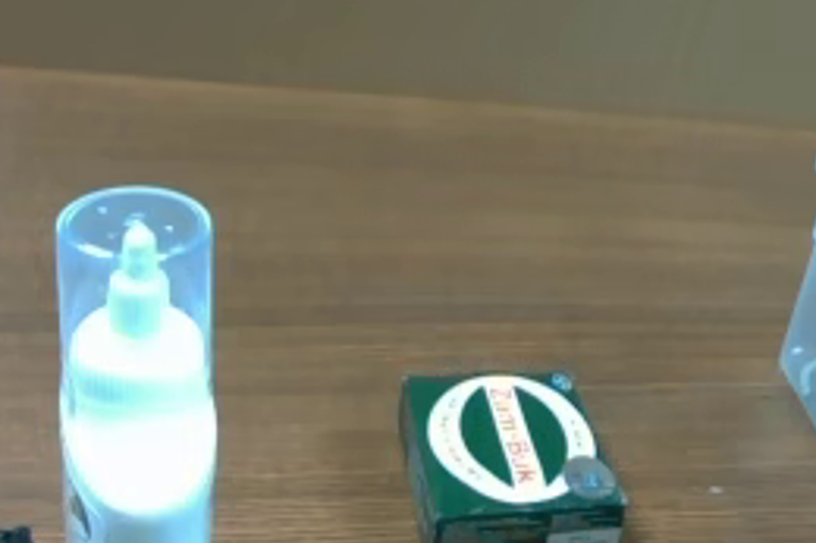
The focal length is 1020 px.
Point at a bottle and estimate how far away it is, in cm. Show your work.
Pixel: (136, 236)
Endpoints: (67, 479), (212, 477)
Apparent span = sqrt((212 - 67)^2 + (479 - 477)^2) = 145 px
Real span: about 2.8 cm
Distance = focal length * real span / apparent span = 1020 * 2.8 / 145 = 19.7 cm
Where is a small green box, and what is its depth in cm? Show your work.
Pixel: (519, 497)
Endpoints: (410, 475), (600, 460)
Apparent span = sqrt((600 - 410)^2 + (475 - 460)^2) = 191 px
Real span: about 6.1 cm
Distance = focal length * real span / apparent span = 1020 * 6.1 / 191 = 32.6 cm
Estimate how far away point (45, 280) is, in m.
0.404
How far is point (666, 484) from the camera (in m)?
0.360
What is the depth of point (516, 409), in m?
0.346
